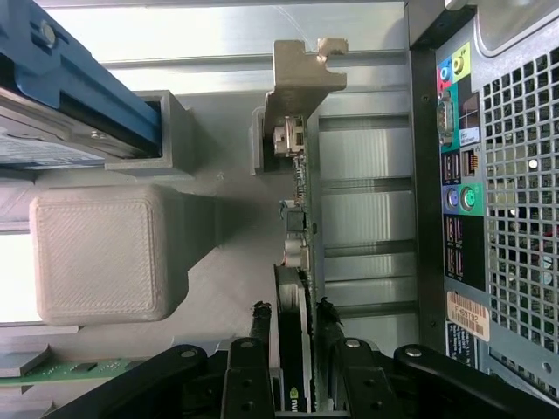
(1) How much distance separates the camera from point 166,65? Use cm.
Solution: 21.1 cm
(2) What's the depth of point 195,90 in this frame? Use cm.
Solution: 21.2 cm
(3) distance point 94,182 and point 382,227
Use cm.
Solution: 17.6 cm
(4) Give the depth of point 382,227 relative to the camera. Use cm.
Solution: 21.7 cm
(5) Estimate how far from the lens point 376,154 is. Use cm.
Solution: 21.6 cm
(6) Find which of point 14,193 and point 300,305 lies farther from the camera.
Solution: Point 14,193
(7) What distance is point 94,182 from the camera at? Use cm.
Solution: 20.1 cm
